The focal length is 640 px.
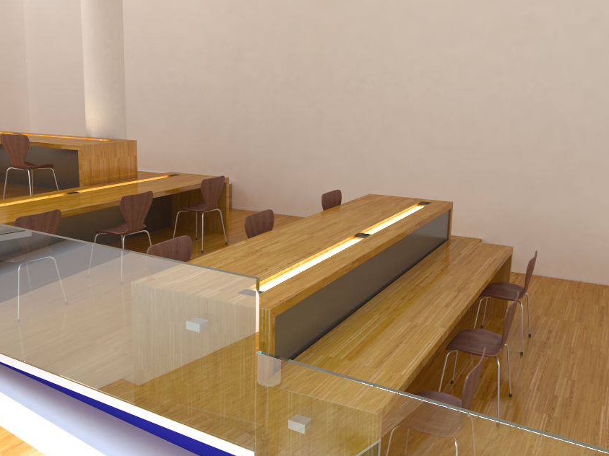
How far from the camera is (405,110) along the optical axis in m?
7.00

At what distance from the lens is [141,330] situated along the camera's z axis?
9.83ft

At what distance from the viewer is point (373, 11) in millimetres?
6962

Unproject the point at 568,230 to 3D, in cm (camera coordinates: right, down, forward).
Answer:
(263, 2, 649)

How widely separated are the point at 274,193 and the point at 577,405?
470 centimetres

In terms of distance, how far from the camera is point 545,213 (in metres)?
6.56

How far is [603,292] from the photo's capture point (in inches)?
243

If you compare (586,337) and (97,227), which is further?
(97,227)

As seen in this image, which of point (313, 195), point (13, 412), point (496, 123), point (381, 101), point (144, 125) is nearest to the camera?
point (13, 412)

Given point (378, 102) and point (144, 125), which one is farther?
point (144, 125)

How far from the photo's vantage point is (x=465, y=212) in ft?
22.7

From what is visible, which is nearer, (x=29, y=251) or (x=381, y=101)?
(x=29, y=251)

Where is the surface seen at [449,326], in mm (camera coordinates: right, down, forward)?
(780, 530, 3486)

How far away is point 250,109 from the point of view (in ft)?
25.8

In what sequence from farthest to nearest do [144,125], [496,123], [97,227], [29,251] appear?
[144,125] > [496,123] > [97,227] > [29,251]

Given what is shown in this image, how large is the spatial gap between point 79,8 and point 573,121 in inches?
259

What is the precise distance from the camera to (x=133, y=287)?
2973mm

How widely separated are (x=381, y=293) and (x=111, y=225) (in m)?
3.28

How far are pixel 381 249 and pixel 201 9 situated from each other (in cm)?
519

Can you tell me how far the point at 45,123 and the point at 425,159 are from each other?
5.82 m

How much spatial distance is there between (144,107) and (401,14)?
12.2 ft

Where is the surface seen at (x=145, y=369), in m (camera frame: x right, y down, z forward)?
(-0.75, 0.67, 3.02)

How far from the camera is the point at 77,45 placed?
8.92 metres
